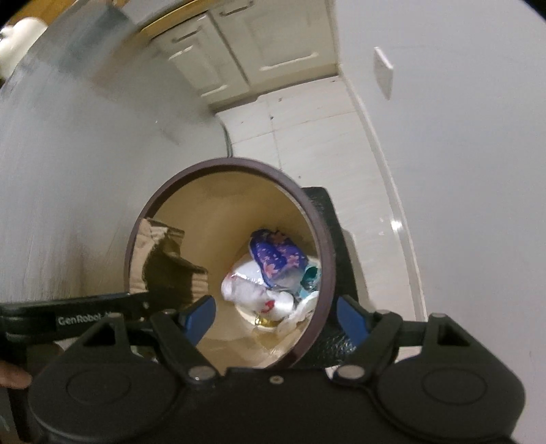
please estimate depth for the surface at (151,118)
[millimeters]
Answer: 482 mm.
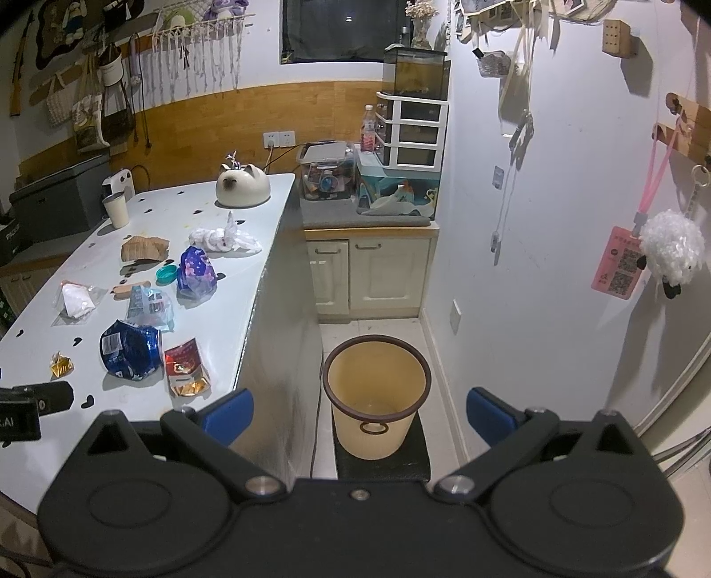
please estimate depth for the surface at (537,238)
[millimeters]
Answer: 625 mm.
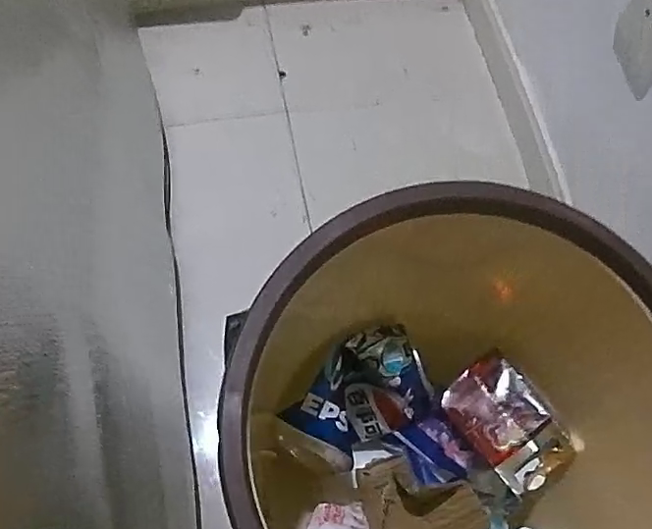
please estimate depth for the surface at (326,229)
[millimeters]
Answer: 339 mm.
